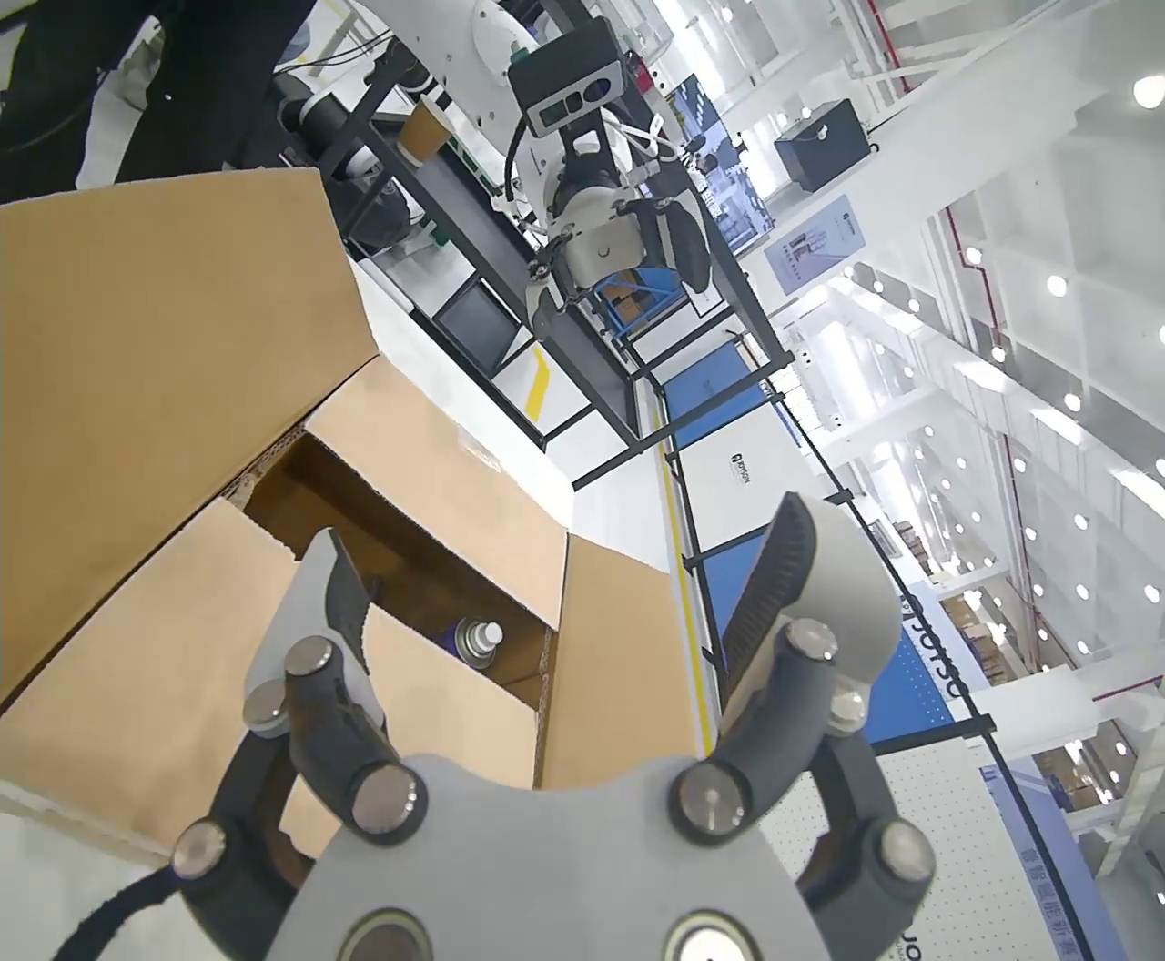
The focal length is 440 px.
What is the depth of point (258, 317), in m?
0.221
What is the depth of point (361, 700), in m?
0.081
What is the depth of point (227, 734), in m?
0.162
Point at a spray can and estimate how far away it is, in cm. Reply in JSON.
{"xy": [471, 642], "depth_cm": 34.2}
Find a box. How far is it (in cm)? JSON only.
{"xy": [204, 401], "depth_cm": 19.3}
